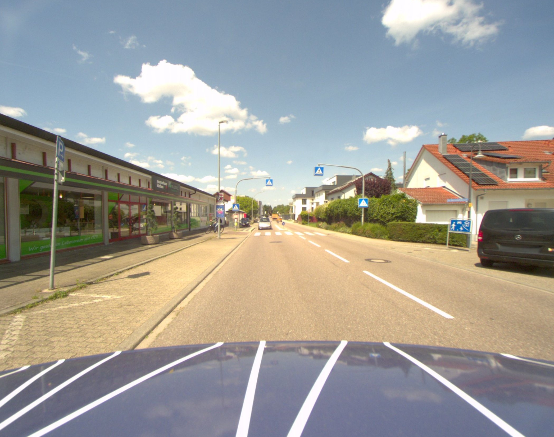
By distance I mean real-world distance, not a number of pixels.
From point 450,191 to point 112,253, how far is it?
75.9 feet

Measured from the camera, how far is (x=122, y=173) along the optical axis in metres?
13.0

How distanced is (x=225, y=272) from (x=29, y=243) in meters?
7.18

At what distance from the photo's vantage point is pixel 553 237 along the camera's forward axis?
6.36 metres

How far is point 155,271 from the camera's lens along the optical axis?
7.01 m

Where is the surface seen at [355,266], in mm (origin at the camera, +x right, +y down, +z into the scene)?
(2598, 1590, 8174)

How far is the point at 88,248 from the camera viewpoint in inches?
417

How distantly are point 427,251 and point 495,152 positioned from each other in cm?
1528

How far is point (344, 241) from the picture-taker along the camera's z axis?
16.7 metres

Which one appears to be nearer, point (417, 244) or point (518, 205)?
point (417, 244)

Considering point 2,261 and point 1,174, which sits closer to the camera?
point 1,174

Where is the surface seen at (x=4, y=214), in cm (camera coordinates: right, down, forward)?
(-858, -11, 706)

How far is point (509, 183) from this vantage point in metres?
17.0

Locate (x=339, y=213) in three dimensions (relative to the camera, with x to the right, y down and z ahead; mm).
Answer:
(7183, -592, 28746)

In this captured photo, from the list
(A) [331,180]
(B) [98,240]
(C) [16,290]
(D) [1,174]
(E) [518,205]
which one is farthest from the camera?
(A) [331,180]

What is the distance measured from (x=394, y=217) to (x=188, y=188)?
58.3ft

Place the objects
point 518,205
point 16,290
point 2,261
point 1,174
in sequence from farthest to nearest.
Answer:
point 518,205, point 2,261, point 1,174, point 16,290

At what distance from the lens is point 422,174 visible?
80.1ft

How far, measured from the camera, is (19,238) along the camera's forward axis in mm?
7673

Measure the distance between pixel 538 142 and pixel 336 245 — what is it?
73.9 feet

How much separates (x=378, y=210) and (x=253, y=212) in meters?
52.6

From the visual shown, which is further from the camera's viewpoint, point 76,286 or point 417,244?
point 417,244

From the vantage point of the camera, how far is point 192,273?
23.0ft
